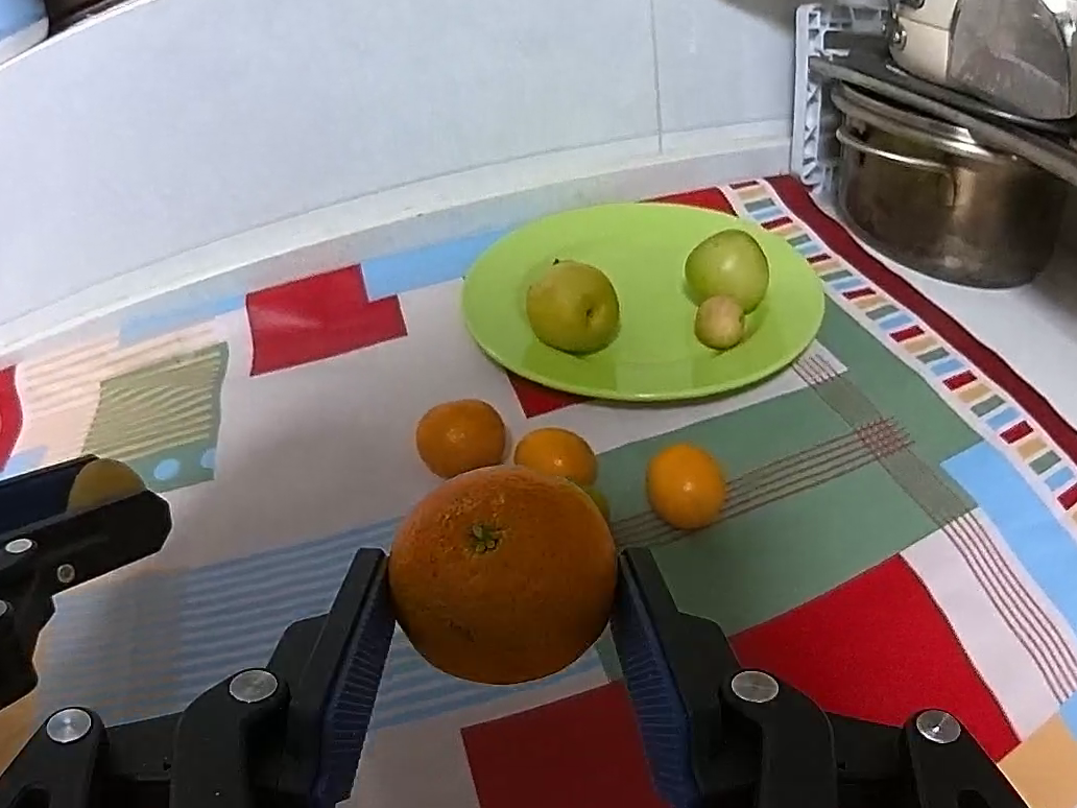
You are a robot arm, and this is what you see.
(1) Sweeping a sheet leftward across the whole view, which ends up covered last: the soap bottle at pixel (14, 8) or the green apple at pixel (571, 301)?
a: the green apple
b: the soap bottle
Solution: b
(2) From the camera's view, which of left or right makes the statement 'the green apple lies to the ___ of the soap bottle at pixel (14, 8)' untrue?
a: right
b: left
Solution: b
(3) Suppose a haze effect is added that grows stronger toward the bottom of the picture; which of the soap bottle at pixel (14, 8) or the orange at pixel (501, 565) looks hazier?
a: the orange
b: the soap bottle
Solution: a
